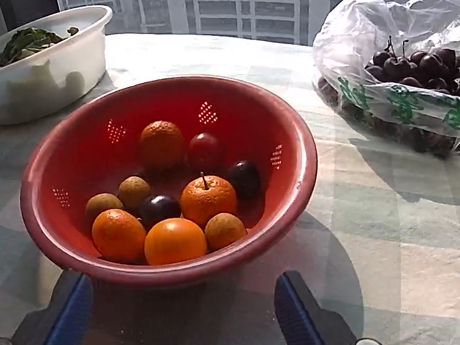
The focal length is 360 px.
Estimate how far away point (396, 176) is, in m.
0.263
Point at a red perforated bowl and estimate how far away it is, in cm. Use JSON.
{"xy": [91, 151], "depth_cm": 29.0}
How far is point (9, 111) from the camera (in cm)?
38.3
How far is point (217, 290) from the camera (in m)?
0.216
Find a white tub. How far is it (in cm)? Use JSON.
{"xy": [39, 85], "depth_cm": 36.4}
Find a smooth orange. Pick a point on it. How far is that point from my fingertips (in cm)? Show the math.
Where the fingertips would meet: at (185, 284), depth ≈ 12.9 cm
Smooth orange: at (175, 239), depth ≈ 20.8 cm
Forward = object depth - fingertip depth = 20.8 - 12.9 = 7.9 cm
Right of the fingertips ≈ -0.5 cm
Down from the fingertips ≈ -0.5 cm
Distance = √(forward² + right² + down²) = √(7.9² + (-0.5)² + (-0.5)²) = 7.9 cm
